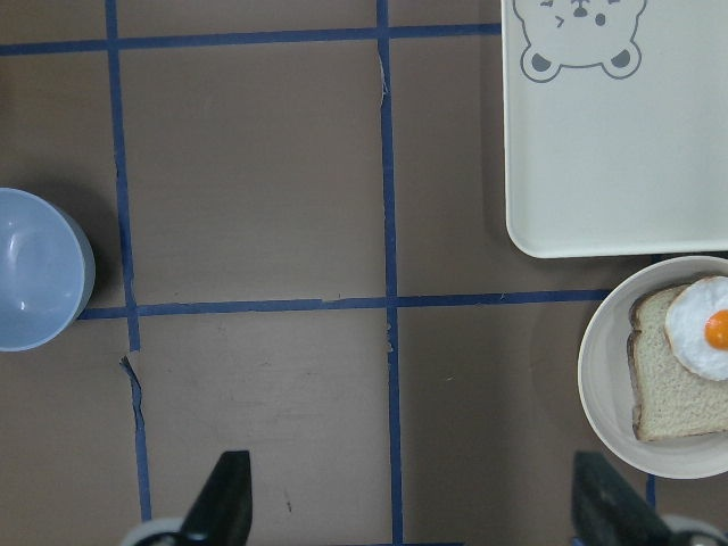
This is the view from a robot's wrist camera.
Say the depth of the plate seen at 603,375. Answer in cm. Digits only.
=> 48.1
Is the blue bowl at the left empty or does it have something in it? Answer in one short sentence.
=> The visible part of the blue bowl is empty.
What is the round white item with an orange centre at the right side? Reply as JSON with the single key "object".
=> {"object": "fried egg"}
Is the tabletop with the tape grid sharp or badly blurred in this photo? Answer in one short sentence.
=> The tabletop and its tape grid look reasonably sharp.
